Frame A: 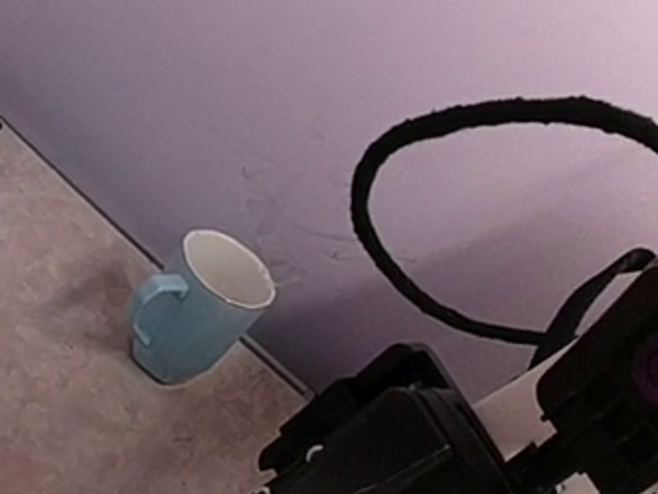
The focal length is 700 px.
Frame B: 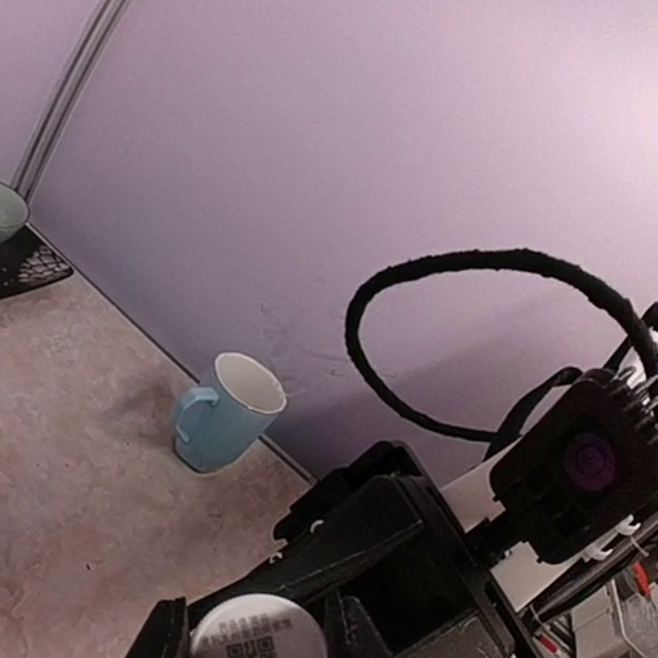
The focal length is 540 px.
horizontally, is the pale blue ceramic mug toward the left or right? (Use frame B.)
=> Left
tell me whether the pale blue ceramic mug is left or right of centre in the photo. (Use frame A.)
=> Left
